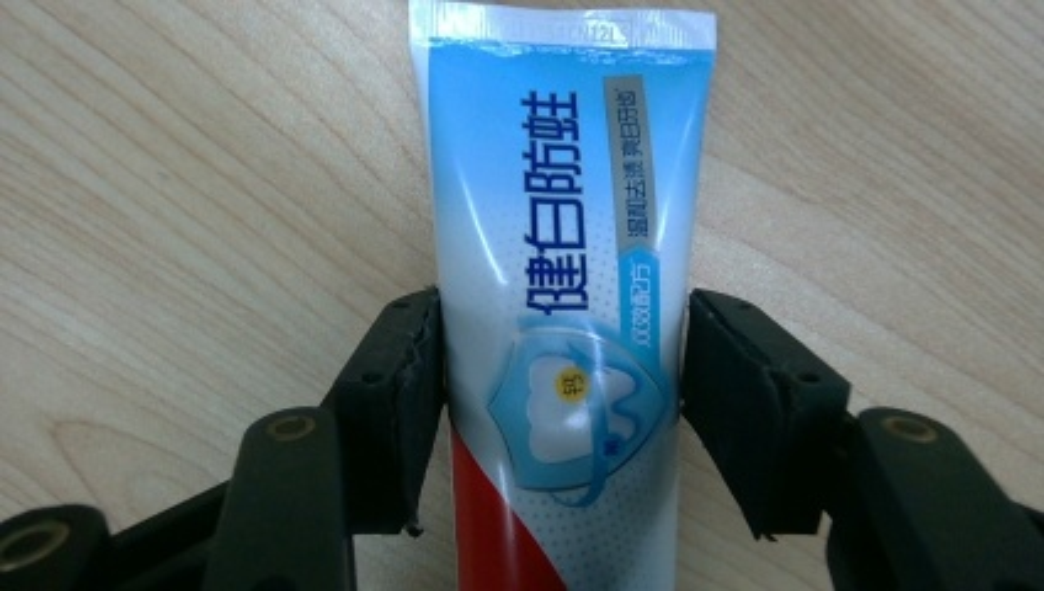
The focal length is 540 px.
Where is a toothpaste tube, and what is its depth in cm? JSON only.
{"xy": [562, 92], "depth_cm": 9.7}
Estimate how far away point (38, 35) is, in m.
0.111
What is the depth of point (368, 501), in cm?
7.0
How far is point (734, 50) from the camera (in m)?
0.109
